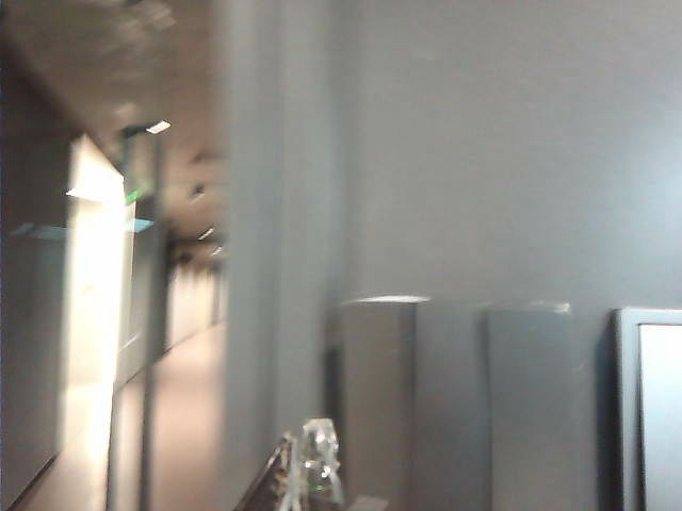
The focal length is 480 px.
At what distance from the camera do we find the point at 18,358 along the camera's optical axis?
2796 millimetres

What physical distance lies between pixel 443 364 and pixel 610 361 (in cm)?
5.4

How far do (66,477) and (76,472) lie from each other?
0.085m

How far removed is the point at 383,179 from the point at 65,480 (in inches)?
141.73

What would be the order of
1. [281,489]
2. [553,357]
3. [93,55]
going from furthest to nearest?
[93,55]
[553,357]
[281,489]

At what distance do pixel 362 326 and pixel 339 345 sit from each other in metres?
0.013

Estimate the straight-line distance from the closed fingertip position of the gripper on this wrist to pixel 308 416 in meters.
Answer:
0.095

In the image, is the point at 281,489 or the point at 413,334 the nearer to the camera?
the point at 281,489

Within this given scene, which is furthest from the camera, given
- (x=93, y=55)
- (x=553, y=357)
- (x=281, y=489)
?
(x=93, y=55)

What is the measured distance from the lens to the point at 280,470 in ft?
0.268

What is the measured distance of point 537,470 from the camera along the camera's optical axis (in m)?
0.155

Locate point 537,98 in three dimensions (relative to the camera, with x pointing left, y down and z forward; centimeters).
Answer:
(-7.1, -5.8, 18.0)

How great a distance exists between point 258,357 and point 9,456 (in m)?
3.250

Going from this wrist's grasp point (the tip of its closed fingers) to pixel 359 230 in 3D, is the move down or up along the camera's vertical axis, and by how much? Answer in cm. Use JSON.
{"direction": "up", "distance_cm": 4.7}

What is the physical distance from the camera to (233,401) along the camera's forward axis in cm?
19.7

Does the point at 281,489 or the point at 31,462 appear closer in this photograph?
the point at 281,489

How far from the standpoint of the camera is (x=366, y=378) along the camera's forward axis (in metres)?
0.176

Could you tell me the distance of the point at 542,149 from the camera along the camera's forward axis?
6.99 inches

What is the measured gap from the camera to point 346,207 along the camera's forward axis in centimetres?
19.6

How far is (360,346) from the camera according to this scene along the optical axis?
178mm

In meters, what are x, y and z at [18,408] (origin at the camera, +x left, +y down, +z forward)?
(1.892, 0.890, 2.795)

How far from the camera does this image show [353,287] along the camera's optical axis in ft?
0.625

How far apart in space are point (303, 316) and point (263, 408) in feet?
0.129

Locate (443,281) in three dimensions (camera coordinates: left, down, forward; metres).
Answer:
(-0.036, 0.010, 0.180)

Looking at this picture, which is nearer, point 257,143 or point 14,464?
point 257,143

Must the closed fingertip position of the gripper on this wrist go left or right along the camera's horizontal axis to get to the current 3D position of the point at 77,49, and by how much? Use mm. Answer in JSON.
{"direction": "left", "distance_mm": 1164}

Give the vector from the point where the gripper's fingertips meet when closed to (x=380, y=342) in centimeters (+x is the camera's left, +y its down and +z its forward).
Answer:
(-2.1, -0.5, 8.0)
